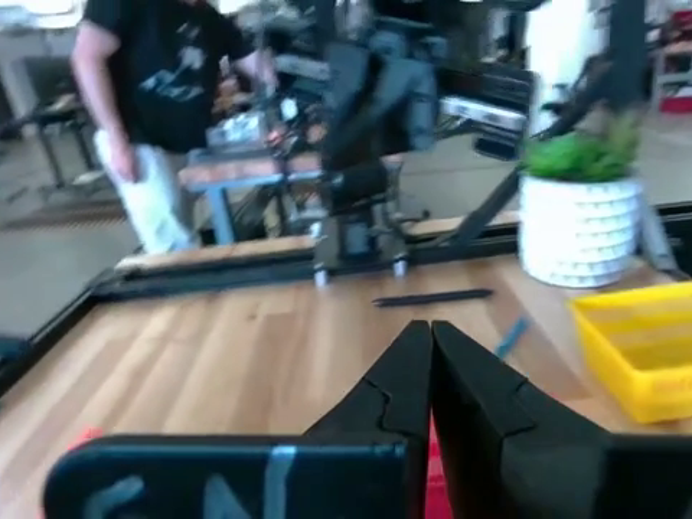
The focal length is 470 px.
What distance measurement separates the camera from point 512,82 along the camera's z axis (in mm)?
271

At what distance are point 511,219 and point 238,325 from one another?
0.42m

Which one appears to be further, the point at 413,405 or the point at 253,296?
the point at 253,296

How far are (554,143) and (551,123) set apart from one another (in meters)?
0.08

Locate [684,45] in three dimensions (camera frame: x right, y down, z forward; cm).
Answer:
(346.2, -220.1, 443.5)

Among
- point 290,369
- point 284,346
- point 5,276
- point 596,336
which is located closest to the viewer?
point 596,336

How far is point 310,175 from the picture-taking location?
5.145 feet

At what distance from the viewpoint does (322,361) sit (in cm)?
46.3

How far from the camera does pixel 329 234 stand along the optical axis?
715mm

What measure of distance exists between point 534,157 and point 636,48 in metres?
0.17

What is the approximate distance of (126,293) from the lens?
26.11 inches

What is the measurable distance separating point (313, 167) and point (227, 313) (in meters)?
1.05

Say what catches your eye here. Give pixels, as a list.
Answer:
- person (159, 100)

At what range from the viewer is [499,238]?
25.16 inches

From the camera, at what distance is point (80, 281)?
2.97 metres

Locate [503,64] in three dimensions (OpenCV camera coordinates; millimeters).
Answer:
(94, -117, 271)

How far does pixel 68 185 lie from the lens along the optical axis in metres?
5.30

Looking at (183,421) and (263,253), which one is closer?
(183,421)
